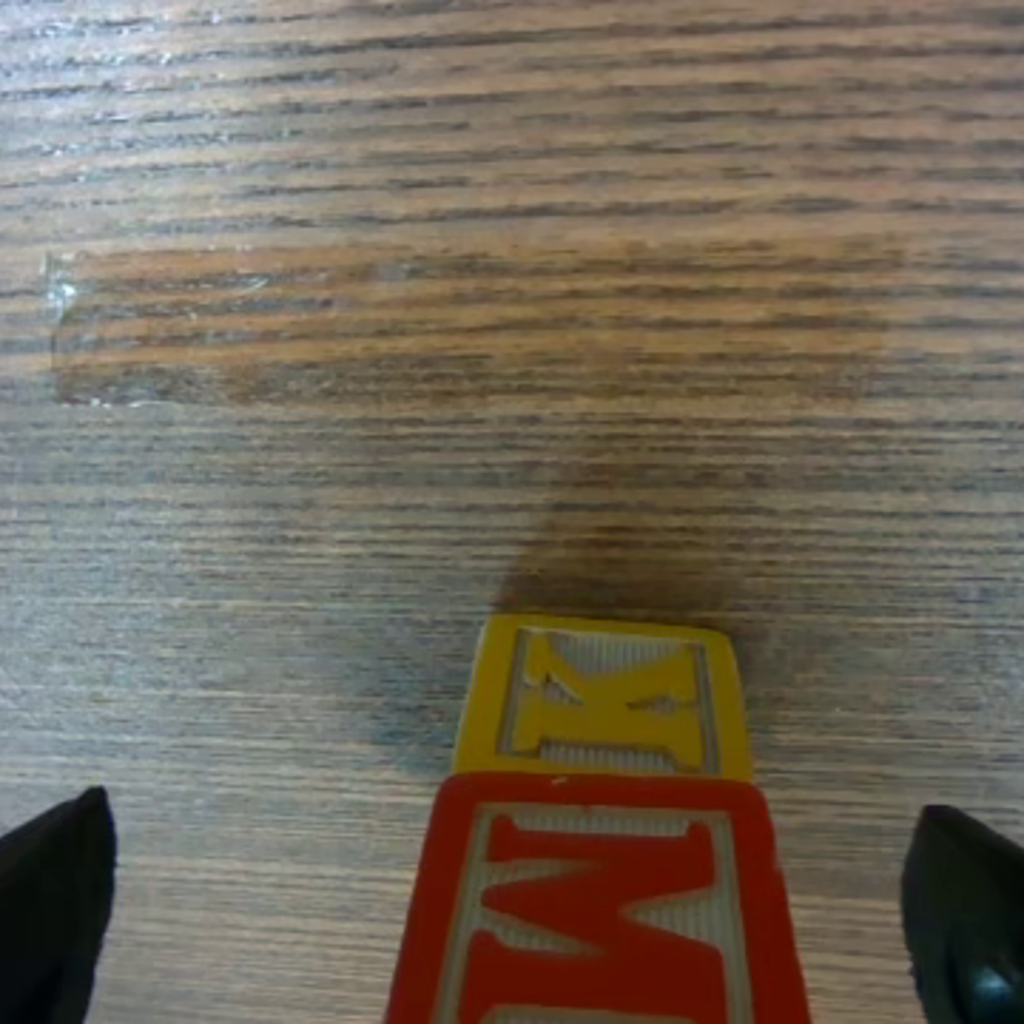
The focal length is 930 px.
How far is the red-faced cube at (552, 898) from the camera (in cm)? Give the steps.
Physical size ≈ 3.0 cm
Edges: (413, 898), (786, 898)
Size in pixels = 786 − 413 = 373 px
Depth = focal length × physical size / size in pixels = 930 × 3.0 / 373 = 7.5 cm
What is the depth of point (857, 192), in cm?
8.8
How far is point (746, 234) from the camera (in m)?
0.091
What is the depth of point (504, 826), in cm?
8.1
